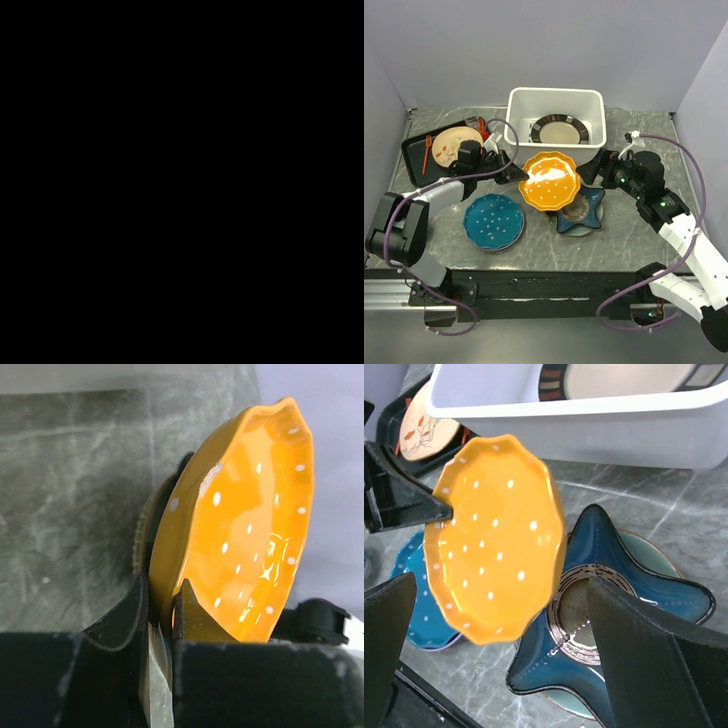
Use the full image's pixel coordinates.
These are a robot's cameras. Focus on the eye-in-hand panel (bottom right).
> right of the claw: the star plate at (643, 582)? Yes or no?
Yes.
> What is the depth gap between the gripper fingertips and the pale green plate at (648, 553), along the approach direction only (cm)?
Approx. 10.1 centimetres.
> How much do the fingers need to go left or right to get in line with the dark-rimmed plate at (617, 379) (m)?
Right 0.136 metres.
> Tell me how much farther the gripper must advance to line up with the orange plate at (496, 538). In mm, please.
Approx. 106 millimetres.
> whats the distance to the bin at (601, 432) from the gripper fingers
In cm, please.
Approx. 20.6 centimetres.
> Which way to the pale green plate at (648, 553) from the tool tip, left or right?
Right.
